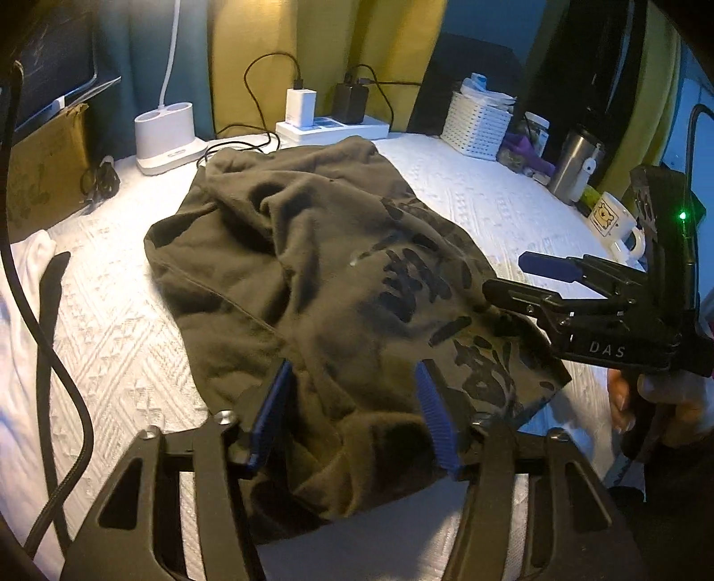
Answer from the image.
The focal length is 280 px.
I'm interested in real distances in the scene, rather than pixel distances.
1. What is the distance between the spot at pixel (327,511) and the spot at pixel (237,411), measured point to point? Reply in plain English.
The spot at pixel (327,511) and the spot at pixel (237,411) are 5.1 cm apart.
2. What is the distance between the spot at pixel (399,116) and the spot at pixel (368,444), measured point to point? Reply in plain English.
The spot at pixel (399,116) and the spot at pixel (368,444) are 53.3 cm apart.
3. What is the distance between the spot at pixel (504,377) and the spot at pixel (462,160), measured point to point? Reply in plain English.
The spot at pixel (504,377) and the spot at pixel (462,160) are 42.8 cm apart.
4. Can you tell how far the spot at pixel (327,511) is from the camera? Reply in plain English.
Looking through the camera, the spot at pixel (327,511) is about 7.9 cm away.
